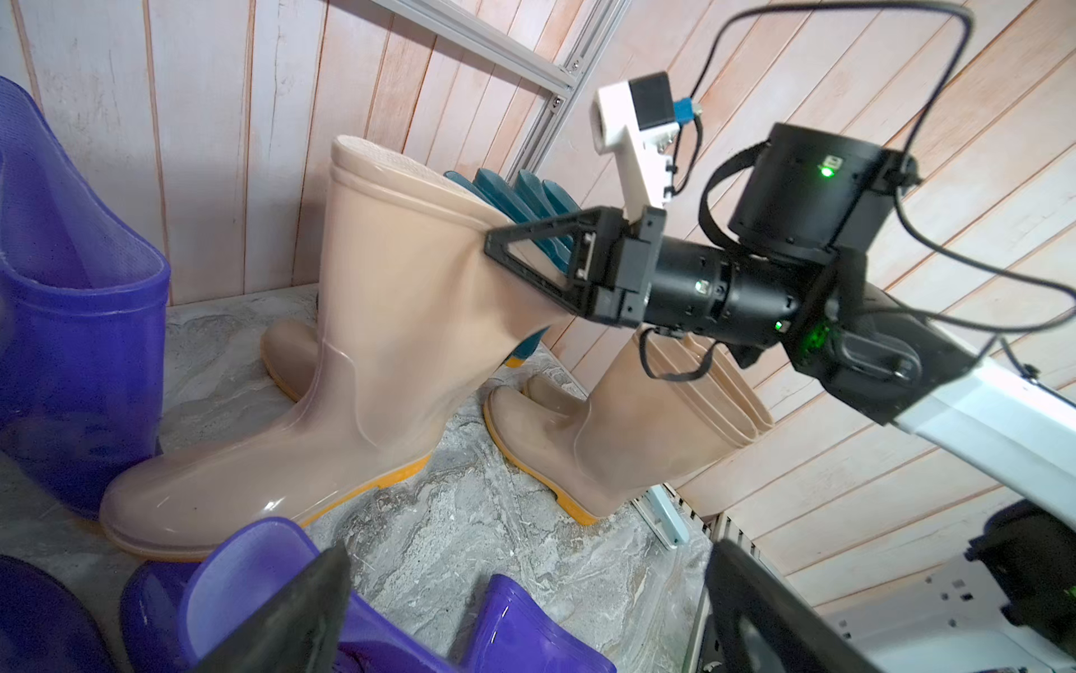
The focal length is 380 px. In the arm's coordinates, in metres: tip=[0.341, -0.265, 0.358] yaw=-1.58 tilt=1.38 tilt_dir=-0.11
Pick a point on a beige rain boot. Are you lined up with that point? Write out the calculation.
Beige rain boot: pixel (423, 316)
Where the gripper would land if lowered straight down: below the picture
Gap right in the picture ≈ -0.040 m
Gap up in the picture ≈ 0.178 m
Picture right, in the arm's axes = (cos(yaw), sin(yaw)) = (cos(-1.58), sin(-1.58)) = (-0.009, -1.000)
Picture up, in the arm's axes = (-sin(yaw), cos(yaw)) = (1.000, -0.009)
Move = gap right × picture right + gap up × picture up = -0.040 × (-0.009, -1.000) + 0.178 × (1.000, -0.009) = (0.178, 0.038) m
Target = tip + move = (0.341, -0.265) + (0.178, 0.038) = (0.519, -0.227) m
Distance to move = √(0.178² + 0.038²) = 0.182 m
Lined up (within 0.02 m)? 0.182 ≥ 0.02, so no
